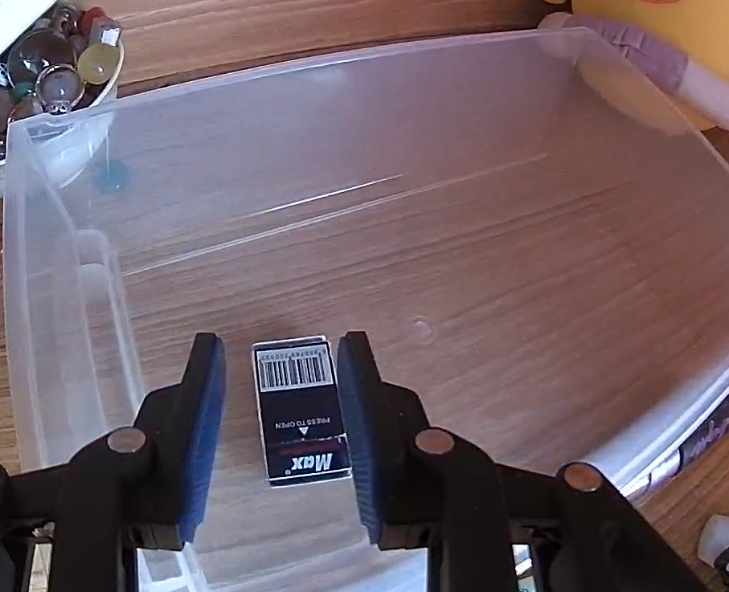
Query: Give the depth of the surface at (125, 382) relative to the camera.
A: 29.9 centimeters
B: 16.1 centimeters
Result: B
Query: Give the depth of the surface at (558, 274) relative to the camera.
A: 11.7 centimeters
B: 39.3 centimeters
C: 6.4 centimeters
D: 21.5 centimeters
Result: D
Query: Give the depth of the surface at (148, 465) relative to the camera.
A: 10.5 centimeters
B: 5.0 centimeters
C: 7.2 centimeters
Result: C
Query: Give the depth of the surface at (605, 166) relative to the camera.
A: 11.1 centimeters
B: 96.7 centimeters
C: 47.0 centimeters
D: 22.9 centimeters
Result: D
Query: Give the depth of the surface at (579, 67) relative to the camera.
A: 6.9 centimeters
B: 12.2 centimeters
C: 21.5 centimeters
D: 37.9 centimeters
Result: C
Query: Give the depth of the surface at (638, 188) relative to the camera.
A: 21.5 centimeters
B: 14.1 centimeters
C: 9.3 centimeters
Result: A
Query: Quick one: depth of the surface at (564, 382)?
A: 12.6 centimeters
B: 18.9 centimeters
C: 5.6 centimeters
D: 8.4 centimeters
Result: B
